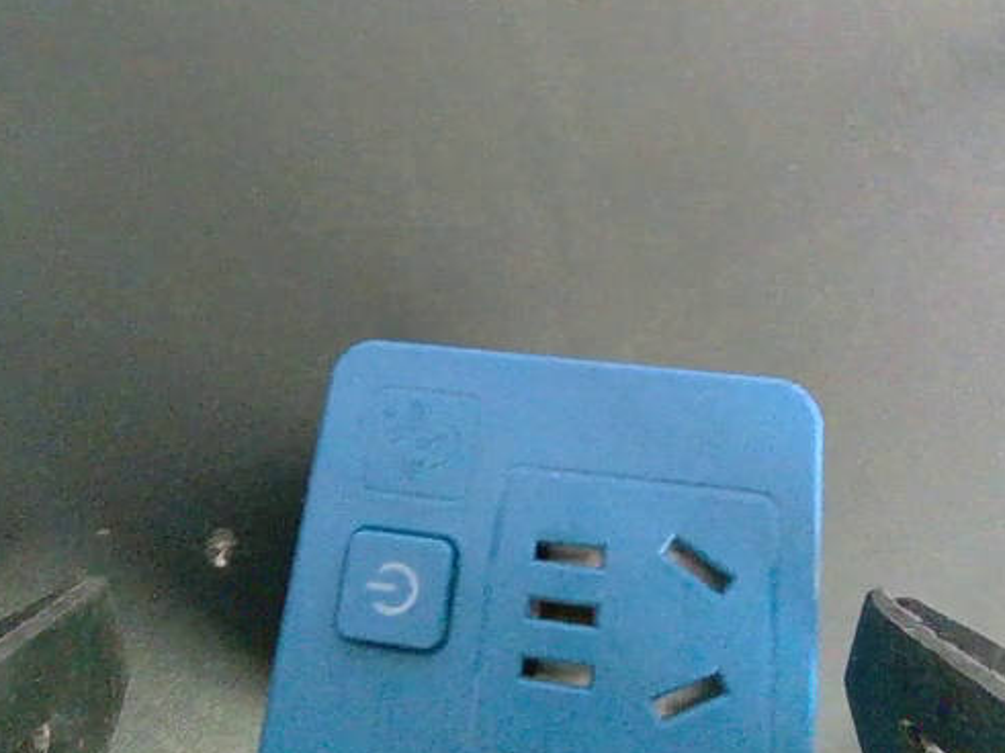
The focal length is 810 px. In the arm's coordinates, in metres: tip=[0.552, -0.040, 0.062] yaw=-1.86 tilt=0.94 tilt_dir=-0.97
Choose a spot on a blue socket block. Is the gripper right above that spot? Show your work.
Blue socket block: pixel (551, 625)
Spot straight below the gripper: (487, 637)
Offset right in the picture ≈ -0.002 m
Offset up in the picture ≈ 0.002 m
Picture right, in the arm's axes = (cos(yaw), sin(yaw)) = (cos(-1.86), sin(-1.86)) = (-0.285, -0.958)
Picture up, in the arm's axes = (-sin(yaw), cos(yaw)) = (0.958, -0.285)
Move = offset right · picture right + offset up · picture up = -0.002 · (-0.285, -0.958) + 0.002 · (0.958, -0.285) = (0.002, 0.001) m
Goal = tip + move = (0.552, -0.040) + (0.002, 0.001) = (0.554, -0.039) m
Length of the move = √(0.002² + 0.001²) = 0.002 m
Lined up (within 0.02 m)? 0.002 < 0.02, so yes
